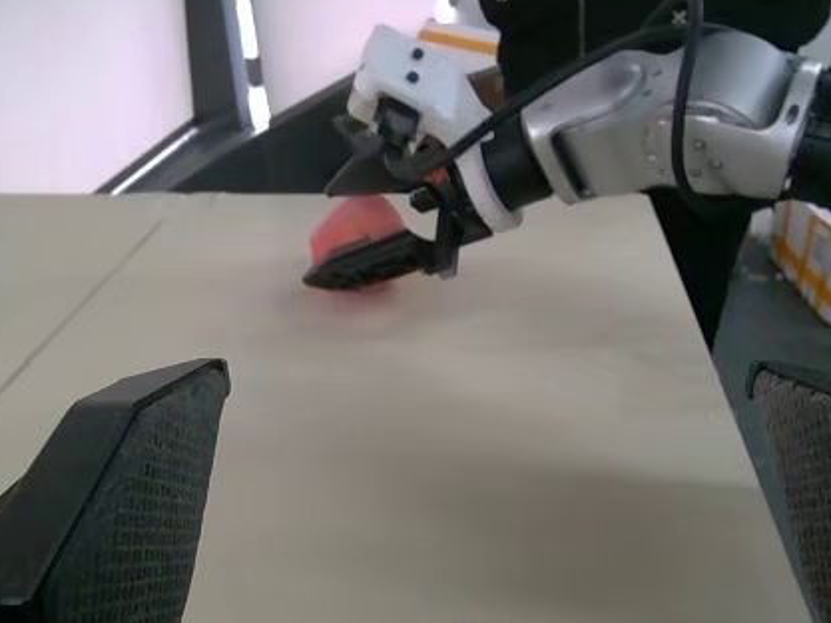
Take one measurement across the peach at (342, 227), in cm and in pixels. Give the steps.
Actual size ~ 5.7 cm
Edge pixels: (310, 240), (395, 207)
Size in pixels = sqrt((395 - 310)**2 + (240 - 207)**2) = 91 px
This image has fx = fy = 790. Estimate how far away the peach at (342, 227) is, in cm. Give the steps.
Distance = focal length * actual size / size in pixels = 790 * 5.7 / 91 = 49.5 cm
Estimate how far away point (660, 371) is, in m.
0.394
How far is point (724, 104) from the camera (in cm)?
32.0
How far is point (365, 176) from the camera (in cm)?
44.4
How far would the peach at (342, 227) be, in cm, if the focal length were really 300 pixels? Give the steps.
Distance = focal length * actual size / size in pixels = 300 * 5.7 / 91 = 18.8 cm
